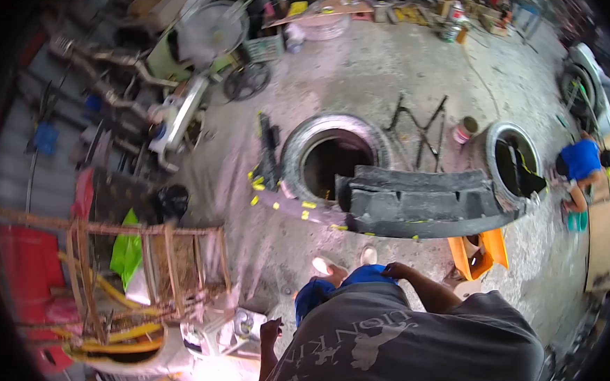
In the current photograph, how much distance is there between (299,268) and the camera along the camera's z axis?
1.483 metres

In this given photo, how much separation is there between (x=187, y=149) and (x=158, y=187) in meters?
0.511

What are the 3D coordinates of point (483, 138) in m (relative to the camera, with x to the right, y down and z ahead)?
(1.138, -0.325, 0.978)

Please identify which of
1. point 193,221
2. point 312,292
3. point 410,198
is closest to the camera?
point 312,292

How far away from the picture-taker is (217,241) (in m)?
1.631

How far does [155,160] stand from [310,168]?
1.610 metres

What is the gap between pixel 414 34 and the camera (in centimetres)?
156.5

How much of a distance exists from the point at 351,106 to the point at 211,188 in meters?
1.350

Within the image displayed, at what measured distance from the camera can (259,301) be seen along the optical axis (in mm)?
1452

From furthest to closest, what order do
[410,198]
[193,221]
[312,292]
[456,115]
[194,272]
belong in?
[193,221] → [194,272] → [456,115] → [410,198] → [312,292]

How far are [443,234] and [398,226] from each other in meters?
0.214

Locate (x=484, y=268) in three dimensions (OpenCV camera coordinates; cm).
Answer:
(134.5, 60.8, 111.2)

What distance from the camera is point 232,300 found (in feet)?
5.023

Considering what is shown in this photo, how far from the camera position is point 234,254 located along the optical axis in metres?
1.575

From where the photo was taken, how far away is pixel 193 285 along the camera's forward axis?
1508mm

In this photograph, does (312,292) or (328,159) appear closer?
(312,292)

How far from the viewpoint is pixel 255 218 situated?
156.5cm

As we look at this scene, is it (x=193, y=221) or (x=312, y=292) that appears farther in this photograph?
(x=193, y=221)

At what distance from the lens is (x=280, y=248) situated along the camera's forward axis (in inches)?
59.61

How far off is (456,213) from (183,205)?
2060mm

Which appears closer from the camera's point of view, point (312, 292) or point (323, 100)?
point (312, 292)

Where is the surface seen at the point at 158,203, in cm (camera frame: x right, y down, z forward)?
(-131.4, 13.0, 159.5)

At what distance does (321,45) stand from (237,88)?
3.009 feet
